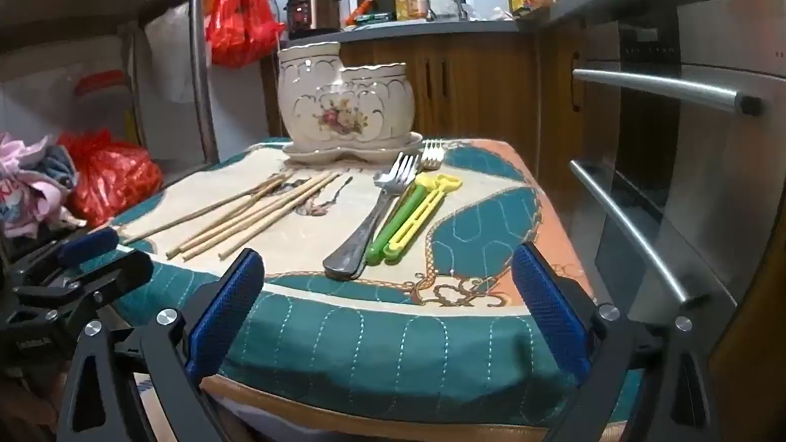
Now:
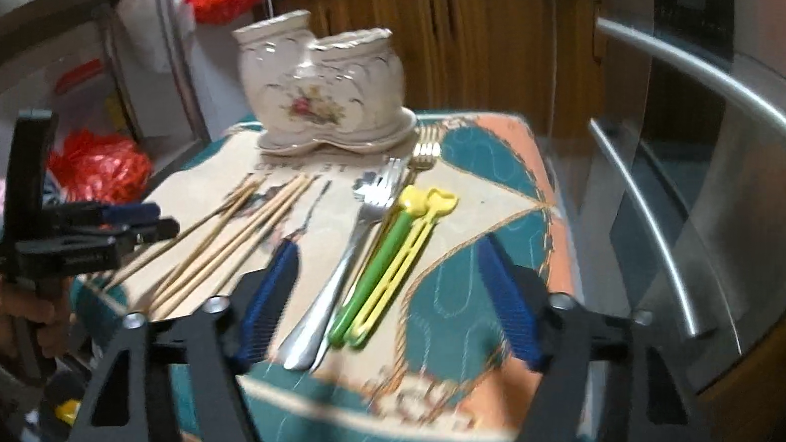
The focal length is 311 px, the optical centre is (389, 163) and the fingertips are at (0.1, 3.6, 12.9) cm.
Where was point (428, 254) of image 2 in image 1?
[443, 210]
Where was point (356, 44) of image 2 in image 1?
[380, 67]
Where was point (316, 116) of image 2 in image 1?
[342, 127]
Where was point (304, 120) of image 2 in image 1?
[331, 130]
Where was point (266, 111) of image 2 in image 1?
[298, 120]
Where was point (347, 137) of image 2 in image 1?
[366, 145]
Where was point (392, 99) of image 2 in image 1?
[404, 119]
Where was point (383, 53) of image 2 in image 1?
[401, 77]
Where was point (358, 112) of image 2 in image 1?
[379, 123]
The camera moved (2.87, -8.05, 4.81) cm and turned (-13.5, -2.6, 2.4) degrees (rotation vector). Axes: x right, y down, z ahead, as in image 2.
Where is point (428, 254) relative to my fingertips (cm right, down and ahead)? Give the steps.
Match in image 1: (443, 210)
Lens distortion: small
Corrected for the turn = (443, 210) rotated by (13.5, 2.6, -2.4) degrees = (458, 134)
Shift in y = 134 − 254 = -120 px
Pixels from centre = 134 − 163 = -29 px
Depth = (focal length × move down − pixels from centre × move ahead) ÷ shift = (311 × (-8.05) − (-29) × 4.81) ÷ (-120) = (-2503.55 − (-139.49)) ÷ (-120) = -2364.06 ÷ (-120) = 19.7 cm
Right of the camera ≈ 2.6 cm
Down from the camera ≈ 6.0 cm
Offset = (right, down, depth) − fingertips = (2.6, 6.0, 19.7) − (0.1, 3.6, 12.9) = (2.5, 2.4, 6.8) cm
Would closing now pinch that exact spot? no
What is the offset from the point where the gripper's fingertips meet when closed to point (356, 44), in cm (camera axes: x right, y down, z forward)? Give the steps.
Match in image 1: (380, 67)
Lens distortion: small
Corrected for the turn = (380, 67) rotated by (13.5, 2.6, -2.4) degrees = (388, -21)
Shift in y = -21 − 44 = -65 px
Pixels from centre = -21 − 163 = -184 px
Depth = (focal length × move down − pixels from centre × move ahead) ÷ shift = (311 × (-8.05) − (-184) × 4.81) ÷ (-65) = (-2503.55 − (-885.04)) ÷ (-65) = -1618.51 ÷ (-65) = 24.9 cm
Right of the camera ≈ -2.8 cm
Down from the camera ≈ -10.0 cm
Offset = (right, down, depth) − fingertips = (-2.8, -10.0, 24.9) − (0.1, 3.6, 12.9) = (-2.9, -13.6, 12.0) cm
Would closing now pinch that exact spot? no
